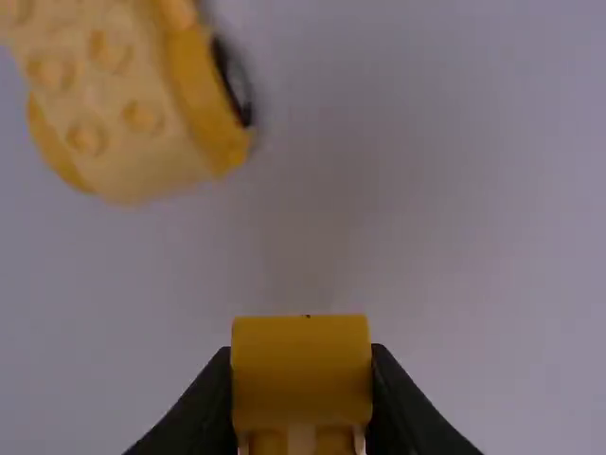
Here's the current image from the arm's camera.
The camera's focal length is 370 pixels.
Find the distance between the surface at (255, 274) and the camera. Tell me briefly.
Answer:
The surface at (255, 274) sits about 155 millimetres away.
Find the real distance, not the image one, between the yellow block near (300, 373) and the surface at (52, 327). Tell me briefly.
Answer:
That's roughly 142 millimetres.
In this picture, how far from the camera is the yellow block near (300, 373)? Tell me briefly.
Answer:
Approximately 77 millimetres.
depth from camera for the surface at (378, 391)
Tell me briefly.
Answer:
About 80 millimetres.
